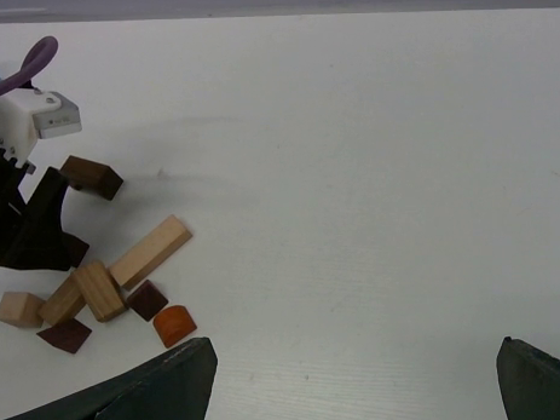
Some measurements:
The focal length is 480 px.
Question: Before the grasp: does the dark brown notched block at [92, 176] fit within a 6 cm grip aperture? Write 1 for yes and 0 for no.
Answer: 1

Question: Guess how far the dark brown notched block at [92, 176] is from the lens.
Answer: 52.9 cm

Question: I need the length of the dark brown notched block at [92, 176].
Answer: 6.6 cm

